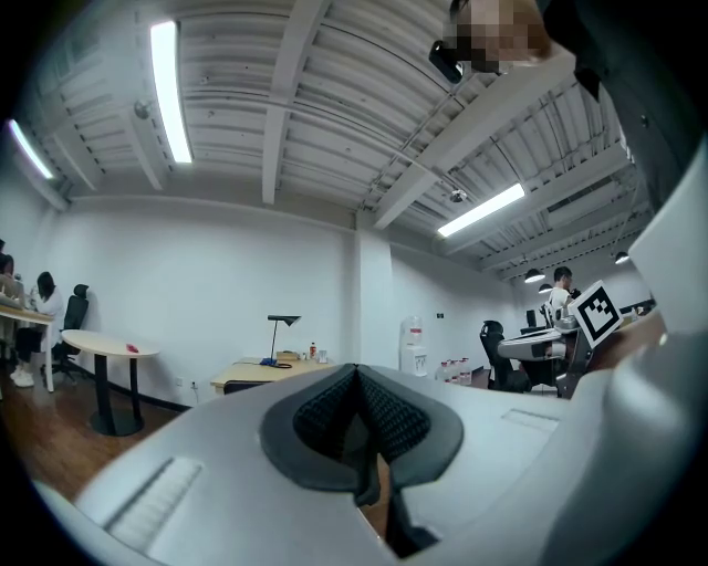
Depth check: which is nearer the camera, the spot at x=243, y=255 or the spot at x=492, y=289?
When the spot at x=243, y=255 and the spot at x=492, y=289 are compared by distance to the camera, the closer is the spot at x=243, y=255.
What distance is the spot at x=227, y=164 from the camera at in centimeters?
The spot at x=227, y=164 lies at roughly 159 cm from the camera.
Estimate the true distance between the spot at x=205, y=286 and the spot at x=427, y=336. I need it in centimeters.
Measured in 3D, the distance from the spot at x=205, y=286 to the spot at x=427, y=336 is 343 cm.
